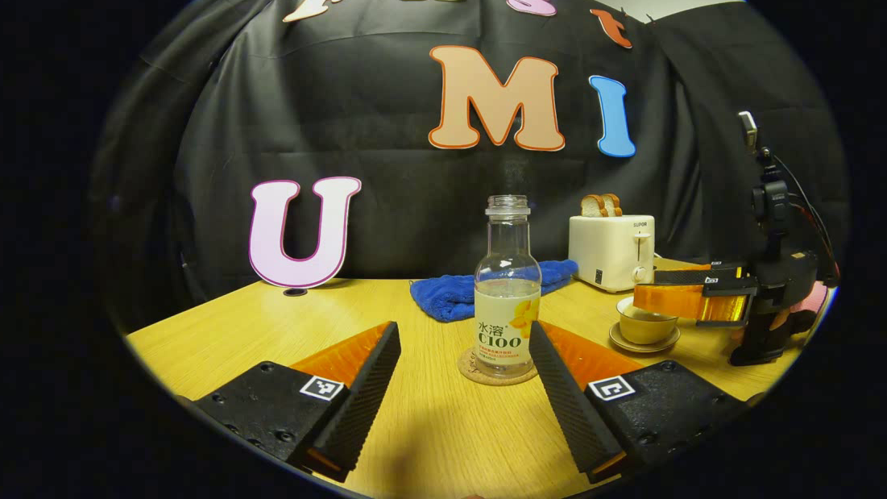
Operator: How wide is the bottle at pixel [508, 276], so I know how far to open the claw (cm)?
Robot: I'd put it at 5.5 cm.
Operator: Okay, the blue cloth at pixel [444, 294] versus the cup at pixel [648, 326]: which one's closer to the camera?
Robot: the cup
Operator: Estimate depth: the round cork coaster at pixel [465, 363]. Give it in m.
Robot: Roughly 0.234 m.
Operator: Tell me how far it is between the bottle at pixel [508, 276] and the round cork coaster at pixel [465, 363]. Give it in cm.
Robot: 13.5 cm
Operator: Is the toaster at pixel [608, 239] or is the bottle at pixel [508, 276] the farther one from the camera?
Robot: The toaster, I'd say.
